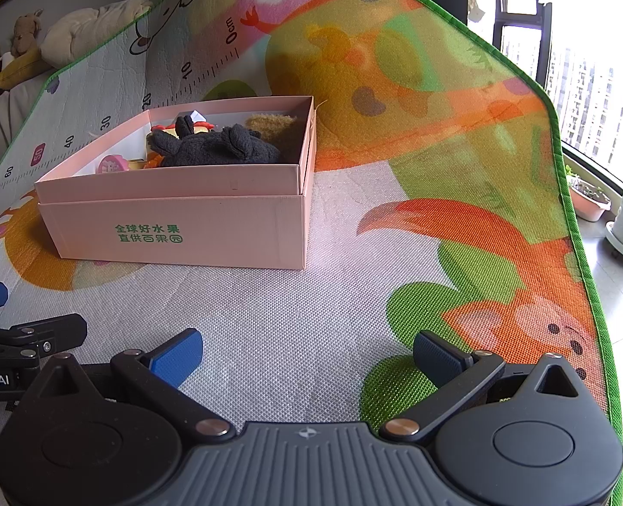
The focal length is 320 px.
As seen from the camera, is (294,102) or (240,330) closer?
(240,330)

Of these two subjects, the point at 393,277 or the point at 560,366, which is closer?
the point at 560,366

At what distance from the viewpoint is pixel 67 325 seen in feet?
0.437

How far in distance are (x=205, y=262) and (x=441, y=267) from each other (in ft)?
0.504

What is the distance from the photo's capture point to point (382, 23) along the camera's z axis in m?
0.305

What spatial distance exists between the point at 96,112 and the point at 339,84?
0.490m

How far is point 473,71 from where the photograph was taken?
299 mm

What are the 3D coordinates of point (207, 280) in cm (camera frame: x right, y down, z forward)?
(-6.3, 1.7, 19.0)

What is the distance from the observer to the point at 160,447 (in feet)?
0.147

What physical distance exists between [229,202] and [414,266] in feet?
0.398

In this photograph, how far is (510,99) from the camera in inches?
11.51

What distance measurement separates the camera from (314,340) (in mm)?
157

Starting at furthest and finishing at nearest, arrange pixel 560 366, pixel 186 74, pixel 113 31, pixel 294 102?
pixel 113 31 → pixel 186 74 → pixel 294 102 → pixel 560 366

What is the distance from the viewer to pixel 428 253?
21.4 cm

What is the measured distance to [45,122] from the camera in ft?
1.669

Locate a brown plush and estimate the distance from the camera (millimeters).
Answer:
[275,127], 262 millimeters

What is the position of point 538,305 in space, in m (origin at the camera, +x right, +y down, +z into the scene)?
(0.150, 0.034, 0.172)

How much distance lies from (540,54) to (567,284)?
8.911 feet
